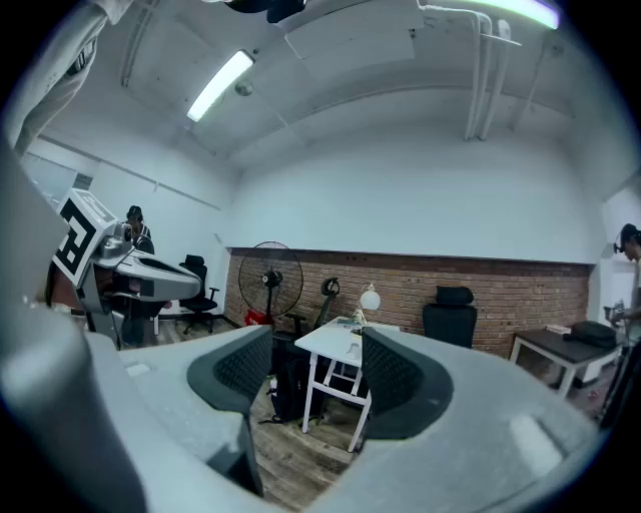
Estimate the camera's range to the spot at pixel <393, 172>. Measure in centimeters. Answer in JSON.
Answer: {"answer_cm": 140.3}
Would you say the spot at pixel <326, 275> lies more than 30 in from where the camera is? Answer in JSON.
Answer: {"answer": true}
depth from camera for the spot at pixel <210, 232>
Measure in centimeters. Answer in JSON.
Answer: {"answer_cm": 252.1}
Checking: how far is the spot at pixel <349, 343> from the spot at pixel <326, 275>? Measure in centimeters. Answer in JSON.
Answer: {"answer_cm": 91.8}
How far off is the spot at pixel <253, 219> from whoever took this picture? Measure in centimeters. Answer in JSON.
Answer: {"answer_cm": 236.4}
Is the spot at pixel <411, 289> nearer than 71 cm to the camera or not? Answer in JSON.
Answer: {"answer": false}
